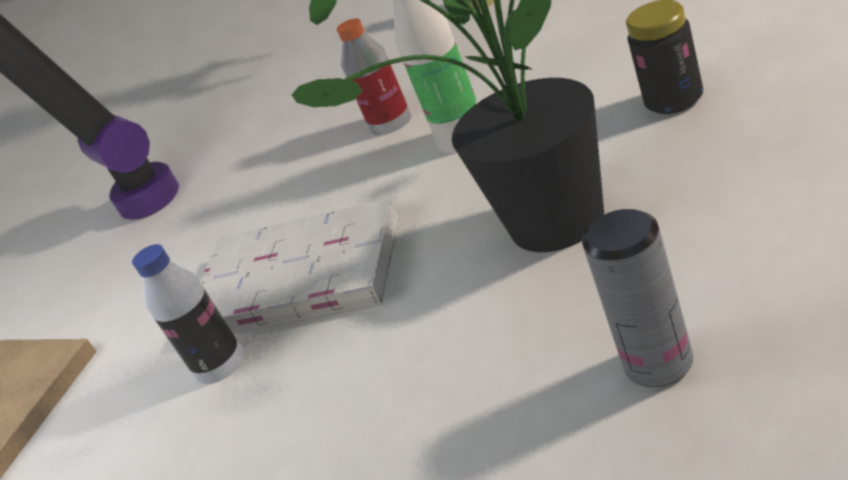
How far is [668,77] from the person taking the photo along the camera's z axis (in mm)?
971

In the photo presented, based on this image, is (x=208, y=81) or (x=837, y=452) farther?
(x=208, y=81)

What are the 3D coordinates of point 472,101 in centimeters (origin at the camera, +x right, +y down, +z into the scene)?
(5.3, -15.2, 107.2)

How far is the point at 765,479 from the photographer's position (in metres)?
0.635

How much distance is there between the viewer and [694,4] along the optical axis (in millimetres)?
1168

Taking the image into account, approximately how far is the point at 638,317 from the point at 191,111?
0.949 meters

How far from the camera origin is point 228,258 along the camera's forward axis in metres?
1.038

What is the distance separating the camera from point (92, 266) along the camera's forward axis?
1.183 m

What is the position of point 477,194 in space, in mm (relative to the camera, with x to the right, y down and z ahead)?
(55, -47, 1012)

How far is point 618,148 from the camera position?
988 millimetres

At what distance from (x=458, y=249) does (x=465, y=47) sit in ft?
1.434

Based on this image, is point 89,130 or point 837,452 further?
point 89,130

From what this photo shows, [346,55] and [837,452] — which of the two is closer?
[837,452]

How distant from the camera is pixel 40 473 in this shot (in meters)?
0.904

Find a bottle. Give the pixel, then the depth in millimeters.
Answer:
[375,85], 1146 millimeters

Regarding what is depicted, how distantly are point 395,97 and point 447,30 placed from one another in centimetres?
15.9

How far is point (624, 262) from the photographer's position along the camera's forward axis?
653 mm

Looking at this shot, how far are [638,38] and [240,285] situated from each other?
0.466 meters
